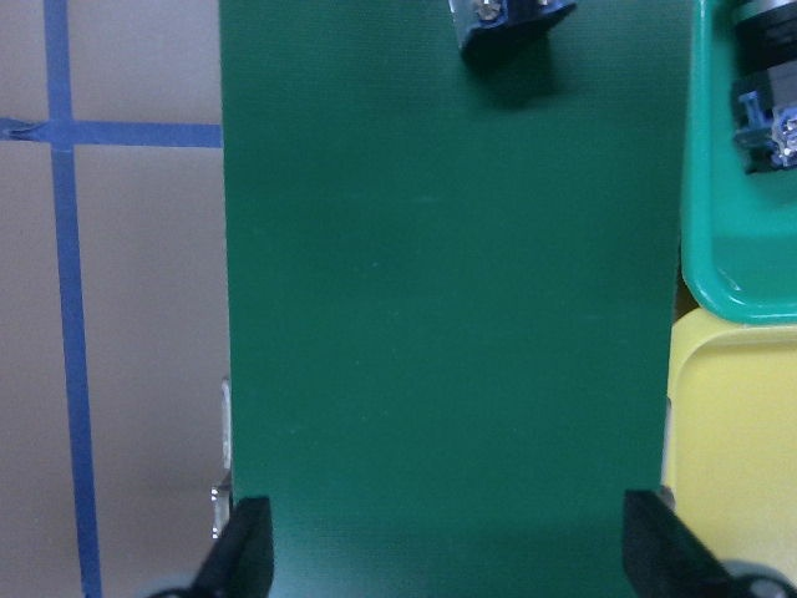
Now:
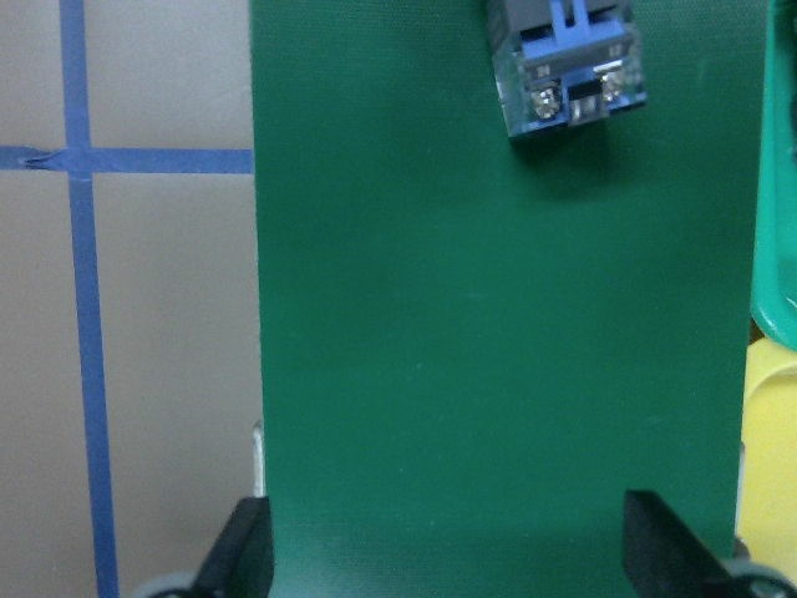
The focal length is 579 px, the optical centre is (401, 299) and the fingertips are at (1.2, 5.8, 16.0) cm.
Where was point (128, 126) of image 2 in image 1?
[109, 100]
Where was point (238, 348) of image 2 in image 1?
[211, 314]
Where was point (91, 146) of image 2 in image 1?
[73, 119]
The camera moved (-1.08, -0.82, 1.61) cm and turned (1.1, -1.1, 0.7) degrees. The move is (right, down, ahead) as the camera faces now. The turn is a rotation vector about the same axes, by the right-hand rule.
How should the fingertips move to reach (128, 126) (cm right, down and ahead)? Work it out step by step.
Match in image 1: (109, 100)
Lens distortion: small
Corrected for the turn = (109, 100) rotated by (-1.1, 1.1, -0.7) degrees = (122, 118)
Disparity in y = 118 - 126 = -8 px, too small to triangulate
Estimated depth ≈ 23.9 cm
Right of the camera = (x - centre x) * depth / focal length = (128 - 401) * 23.9 / 579 = -11.3 cm
Down from the camera = (y - centre y) * depth / focal length = (126 - 299) * 23.9 / 579 = -7.1 cm
Offset = (right, down, depth) - fingertips = (-11.3, -7.1, 23.9) - (1.2, 5.8, 16.0) = (-12.5, -12.9, 7.9) cm
Would the fingertips close on that exact spot? no
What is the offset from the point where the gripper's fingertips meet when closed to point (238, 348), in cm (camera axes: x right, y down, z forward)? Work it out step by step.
Match in image 1: (211, 314)
Lens distortion: small
Corrected for the turn = (211, 314) rotated by (-1.1, 1.1, -0.7) degrees = (223, 327)
Disparity in y = 327 - 348 = -21 px
Pixels from centre = 327 - 299 = 28 px
Depth = (focal length * move down - pixels from centre * move ahead) / disparity = (579 * (-0.82) - 28 * 1.61) / (-21) = (-474.78 - 45.08) / (-21) = -519.86 / (-21) = 24.8 cm
Right of the camera = (x - centre x) * depth / focal length = (238 - 401) * 24.8 / 579 = -7.0 cm
Down from the camera = (y - centre y) * depth / focal length = (348 - 299) * 24.8 / 579 = 2.1 cm
Offset = (right, down, depth) - fingertips = (-7.0, 2.1, 24.8) - (1.2, 5.8, 16.0) = (-8.2, -3.7, 8.8) cm
Would the fingertips close on that exact spot? no
